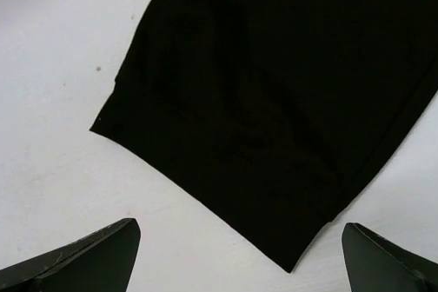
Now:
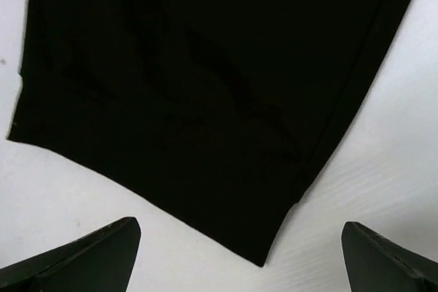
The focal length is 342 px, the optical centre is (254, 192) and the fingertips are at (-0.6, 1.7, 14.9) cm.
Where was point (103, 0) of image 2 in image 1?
[201, 37]
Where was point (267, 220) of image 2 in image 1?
[301, 233]
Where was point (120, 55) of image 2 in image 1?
[204, 81]
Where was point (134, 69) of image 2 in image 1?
[213, 95]
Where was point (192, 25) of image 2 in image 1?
[269, 68]
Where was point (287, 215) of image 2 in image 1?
[319, 232]
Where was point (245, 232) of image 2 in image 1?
[280, 241]
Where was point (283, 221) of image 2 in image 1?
[315, 236]
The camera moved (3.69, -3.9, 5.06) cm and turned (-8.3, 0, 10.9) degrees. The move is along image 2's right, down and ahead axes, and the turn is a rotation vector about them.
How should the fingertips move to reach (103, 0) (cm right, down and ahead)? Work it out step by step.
Match in image 1: (201, 37)
Lens distortion: small
Corrected for the turn = (201, 37) rotated by (8.3, 0, -10.9) degrees = (161, -13)
Shift in x = 161 − 103 = 58 px
Pixels from centre = 161 − 254 = -93 px
Depth = (focal length × move right − pixels from centre × move ahead) / shift = (342 × 3.69 − (-93) × 5.06) / 58 = (1261.98 − (-470.58)) / 58 = 1732.56 / 58 = 29.9 cm
Right of the camera ≈ -13.3 cm
Down from the camera ≈ -17.1 cm
From the fingertips = (right, down, depth) − fingertips = (-13.3, -17.1, 29.9) − (-0.6, 1.7, 14.9) = (-12.7, -18.8, 15.0) cm
Is that point where the fingertips would close? no
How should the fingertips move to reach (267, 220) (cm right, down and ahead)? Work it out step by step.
Match in image 1: (301, 233)
Lens distortion: small
Corrected for the turn = (301, 233) rotated by (8.3, 0, -10.9) degrees = (303, 174)
Shift in y = 174 − 220 = -46 px
Pixels from centre = 174 − 192 = -18 px
Depth = (focal length × move down − pixels from centre × move ahead) / shift = (342 × (-3.9) − (-18) × 5.06) / (-46) = (-1333.8 − (-91.08)) / (-46) = -1242.72 / (-46) = 27.0 cm
Right of the camera = (x − centre x) × depth / focal length = (267 − 254) × 27.0 / 342 = 1.0 cm
Down from the camera = (y − centre y) × depth / focal length = (220 − 192) × 27.0 / 342 = 2.2 cm
From the fingertips = (right, down, depth) − fingertips = (1.0, 2.2, 27.0) − (-0.6, 1.7, 14.9) = (1.6, 0.5, 12.1) cm
Is that point where the fingertips would close? no
